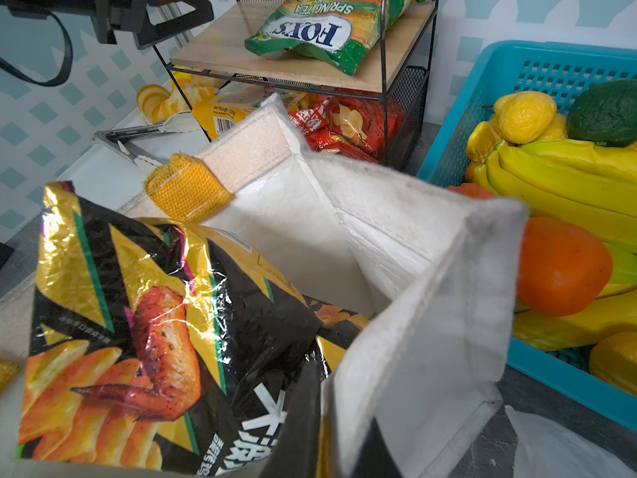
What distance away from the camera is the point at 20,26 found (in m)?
0.47

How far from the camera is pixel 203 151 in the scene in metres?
0.16

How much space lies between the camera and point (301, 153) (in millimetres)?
153

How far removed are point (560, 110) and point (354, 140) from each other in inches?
10.62

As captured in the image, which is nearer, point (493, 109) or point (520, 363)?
point (520, 363)

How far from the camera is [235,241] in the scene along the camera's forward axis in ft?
0.50

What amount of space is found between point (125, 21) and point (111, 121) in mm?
536

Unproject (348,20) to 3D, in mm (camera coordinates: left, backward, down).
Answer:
(-28, -233, -185)

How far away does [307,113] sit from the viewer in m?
0.29

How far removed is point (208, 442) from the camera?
0.14 metres

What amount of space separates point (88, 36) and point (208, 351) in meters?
0.72

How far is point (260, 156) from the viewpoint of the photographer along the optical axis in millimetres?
168

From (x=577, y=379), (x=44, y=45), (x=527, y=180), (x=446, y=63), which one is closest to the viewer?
(x=577, y=379)

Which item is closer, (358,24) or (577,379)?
(577,379)

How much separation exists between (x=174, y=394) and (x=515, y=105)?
15.38 inches

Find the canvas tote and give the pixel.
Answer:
(432, 290)

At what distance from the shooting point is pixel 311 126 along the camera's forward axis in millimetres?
301

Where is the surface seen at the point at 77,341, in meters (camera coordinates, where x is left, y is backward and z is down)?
(0.100, -0.119, 0.040)
